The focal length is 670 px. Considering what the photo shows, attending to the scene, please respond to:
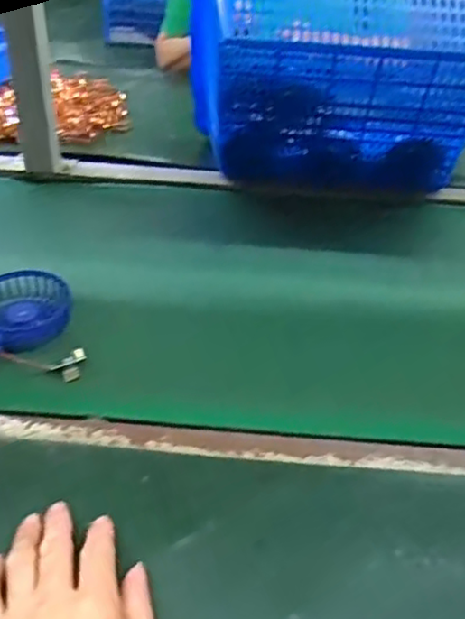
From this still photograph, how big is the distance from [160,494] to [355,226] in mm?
519

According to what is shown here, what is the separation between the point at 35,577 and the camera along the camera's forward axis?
0.399 metres

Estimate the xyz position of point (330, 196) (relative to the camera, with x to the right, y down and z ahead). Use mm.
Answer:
(126, -146, 850)

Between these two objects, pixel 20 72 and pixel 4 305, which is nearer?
pixel 4 305

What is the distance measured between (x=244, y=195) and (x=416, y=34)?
0.281m

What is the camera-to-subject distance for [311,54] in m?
0.703

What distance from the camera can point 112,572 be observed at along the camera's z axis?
0.399 metres

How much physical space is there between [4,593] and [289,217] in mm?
587

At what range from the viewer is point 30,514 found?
46.3cm

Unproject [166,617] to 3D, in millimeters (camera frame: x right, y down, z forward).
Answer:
(-40, 186, 415)

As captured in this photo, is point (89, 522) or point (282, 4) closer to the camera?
point (89, 522)

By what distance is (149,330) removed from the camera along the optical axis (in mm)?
776

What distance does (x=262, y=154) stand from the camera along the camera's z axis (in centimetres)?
80.6

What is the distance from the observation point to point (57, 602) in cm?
38.1

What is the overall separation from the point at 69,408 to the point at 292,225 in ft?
1.177

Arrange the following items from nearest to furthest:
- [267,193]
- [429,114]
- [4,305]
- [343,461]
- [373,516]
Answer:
1. [373,516]
2. [343,461]
3. [4,305]
4. [429,114]
5. [267,193]

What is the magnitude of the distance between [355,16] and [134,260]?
0.419m

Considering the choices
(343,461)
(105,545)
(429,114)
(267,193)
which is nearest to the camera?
(105,545)

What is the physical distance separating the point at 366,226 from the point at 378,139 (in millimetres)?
129

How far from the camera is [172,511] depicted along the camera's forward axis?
0.459 metres

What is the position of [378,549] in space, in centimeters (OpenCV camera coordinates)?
(9.6, 15.7, 44.7)

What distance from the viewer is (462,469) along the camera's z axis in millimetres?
515

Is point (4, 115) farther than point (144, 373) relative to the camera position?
Yes
